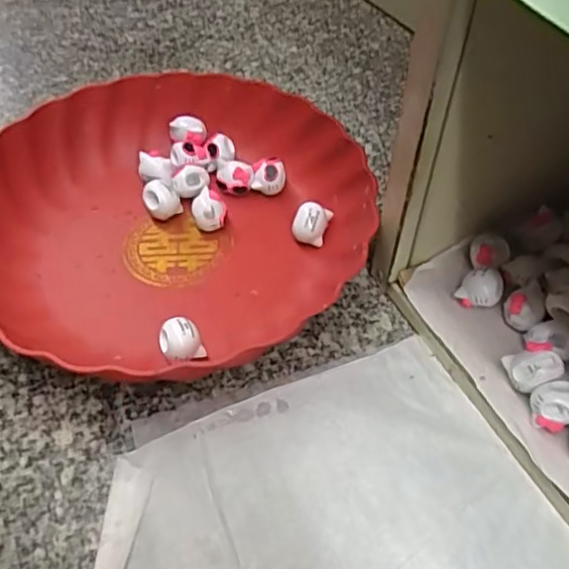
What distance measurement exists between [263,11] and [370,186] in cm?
31.6

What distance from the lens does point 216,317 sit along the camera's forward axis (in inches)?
13.47

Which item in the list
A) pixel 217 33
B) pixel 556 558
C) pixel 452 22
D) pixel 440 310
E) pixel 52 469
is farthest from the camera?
pixel 217 33

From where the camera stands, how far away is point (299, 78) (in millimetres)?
515

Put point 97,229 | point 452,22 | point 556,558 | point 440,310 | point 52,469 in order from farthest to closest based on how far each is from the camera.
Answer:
point 97,229 → point 440,310 → point 52,469 → point 556,558 → point 452,22

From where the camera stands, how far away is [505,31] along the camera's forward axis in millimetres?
242

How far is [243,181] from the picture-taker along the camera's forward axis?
40.8 centimetres

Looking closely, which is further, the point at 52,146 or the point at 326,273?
the point at 52,146

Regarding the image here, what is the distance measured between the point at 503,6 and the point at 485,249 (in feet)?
0.464

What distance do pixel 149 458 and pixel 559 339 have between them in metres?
0.212

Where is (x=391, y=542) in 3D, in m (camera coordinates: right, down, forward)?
(0.048, 0.116, 0.271)

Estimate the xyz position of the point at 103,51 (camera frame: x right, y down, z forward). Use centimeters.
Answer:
(-16.5, -21.2, 55.0)

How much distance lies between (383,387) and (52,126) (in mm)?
287

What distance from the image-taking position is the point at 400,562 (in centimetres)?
26.6

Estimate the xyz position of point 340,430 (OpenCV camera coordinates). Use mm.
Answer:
(28, 73, 301)

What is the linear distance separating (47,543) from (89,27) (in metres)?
0.481

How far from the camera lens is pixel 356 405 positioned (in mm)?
309

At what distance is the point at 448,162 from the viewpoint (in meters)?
0.293

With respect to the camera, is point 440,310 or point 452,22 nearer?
point 452,22

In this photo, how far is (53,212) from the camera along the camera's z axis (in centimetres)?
40.4

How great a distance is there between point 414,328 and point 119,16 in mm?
441

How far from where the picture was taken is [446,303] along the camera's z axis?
0.333 meters

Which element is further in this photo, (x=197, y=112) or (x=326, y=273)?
(x=197, y=112)
